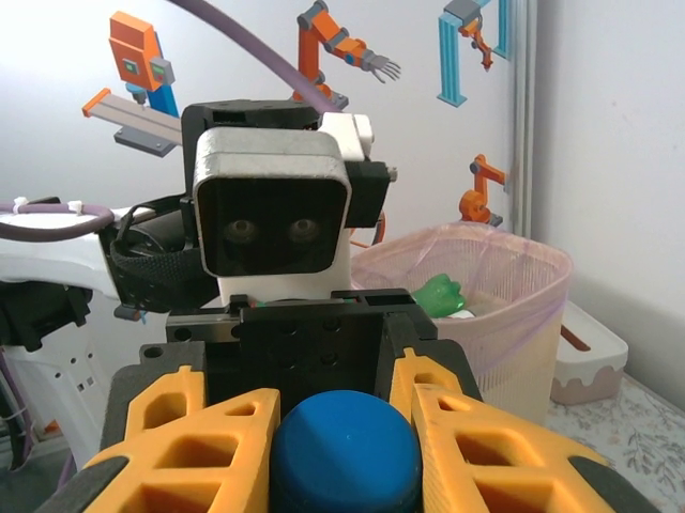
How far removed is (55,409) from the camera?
41.6 cm

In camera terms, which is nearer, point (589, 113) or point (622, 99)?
point (622, 99)

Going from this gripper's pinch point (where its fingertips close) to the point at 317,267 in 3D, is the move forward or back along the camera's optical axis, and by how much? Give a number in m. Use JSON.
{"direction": "forward", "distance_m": 0.047}

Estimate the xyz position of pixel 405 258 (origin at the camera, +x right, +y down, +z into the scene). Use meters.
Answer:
(0.095, 0.004, 0.650)

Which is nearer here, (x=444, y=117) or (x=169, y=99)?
(x=169, y=99)

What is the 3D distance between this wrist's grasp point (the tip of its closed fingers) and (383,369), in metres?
0.066

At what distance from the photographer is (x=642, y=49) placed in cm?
63.4

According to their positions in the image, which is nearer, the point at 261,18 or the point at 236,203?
the point at 236,203

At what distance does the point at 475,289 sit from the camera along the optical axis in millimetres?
660

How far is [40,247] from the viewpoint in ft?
1.019

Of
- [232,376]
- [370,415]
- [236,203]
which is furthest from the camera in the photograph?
[232,376]

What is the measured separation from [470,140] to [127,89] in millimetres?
612

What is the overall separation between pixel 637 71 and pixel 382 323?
0.728 metres

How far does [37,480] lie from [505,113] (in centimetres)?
104.5

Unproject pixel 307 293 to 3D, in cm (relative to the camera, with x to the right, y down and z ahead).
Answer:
(-1.5, 1.6, 17.4)

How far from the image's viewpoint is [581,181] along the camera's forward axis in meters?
0.801

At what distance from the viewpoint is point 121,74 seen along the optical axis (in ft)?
2.097

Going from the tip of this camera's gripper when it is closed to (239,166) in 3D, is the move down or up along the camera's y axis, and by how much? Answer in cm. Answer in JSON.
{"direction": "up", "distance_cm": 5.8}

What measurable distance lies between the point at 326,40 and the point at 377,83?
0.371ft

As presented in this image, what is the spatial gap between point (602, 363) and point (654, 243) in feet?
0.711

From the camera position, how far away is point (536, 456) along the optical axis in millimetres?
62

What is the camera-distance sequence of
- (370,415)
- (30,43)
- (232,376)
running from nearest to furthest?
(370,415) < (232,376) < (30,43)

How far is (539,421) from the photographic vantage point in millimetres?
546

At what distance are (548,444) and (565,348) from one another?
70.3 centimetres

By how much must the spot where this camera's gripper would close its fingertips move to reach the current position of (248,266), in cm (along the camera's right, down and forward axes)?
(-3.1, -3.1, 4.1)

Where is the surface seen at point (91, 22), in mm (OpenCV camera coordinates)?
(-367, -340, 609)

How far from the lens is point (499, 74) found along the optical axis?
0.798m
